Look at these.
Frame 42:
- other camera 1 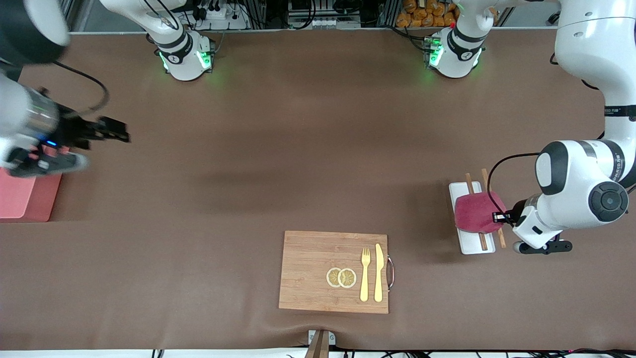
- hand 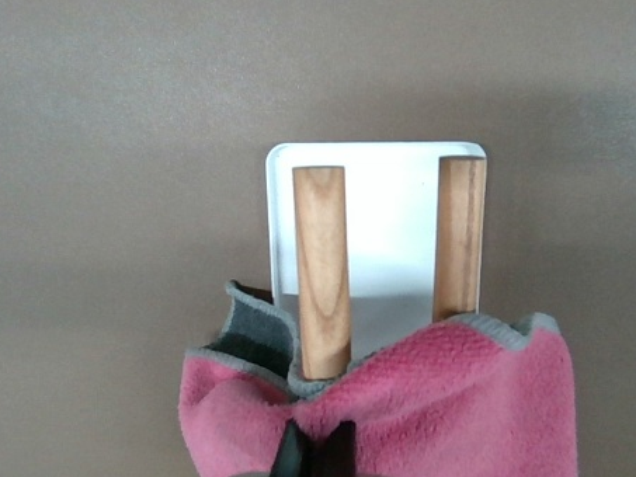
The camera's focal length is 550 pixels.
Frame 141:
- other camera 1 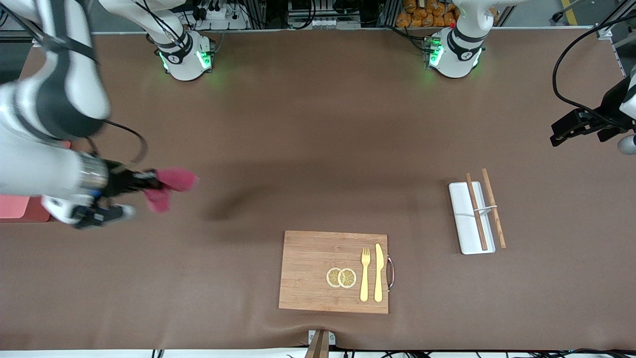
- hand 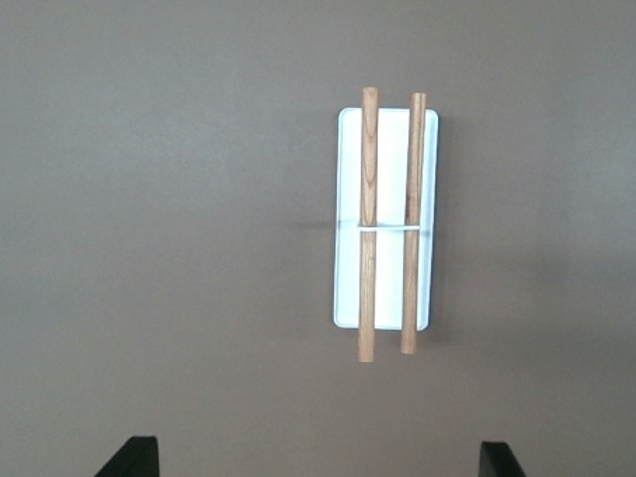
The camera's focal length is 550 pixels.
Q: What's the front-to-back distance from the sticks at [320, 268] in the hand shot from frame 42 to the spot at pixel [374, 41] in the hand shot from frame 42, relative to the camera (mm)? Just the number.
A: 105
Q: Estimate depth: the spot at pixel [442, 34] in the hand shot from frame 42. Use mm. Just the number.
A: 253
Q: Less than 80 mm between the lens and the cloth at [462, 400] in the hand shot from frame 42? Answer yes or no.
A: No.
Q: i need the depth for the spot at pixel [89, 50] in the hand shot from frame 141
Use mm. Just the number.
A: 621
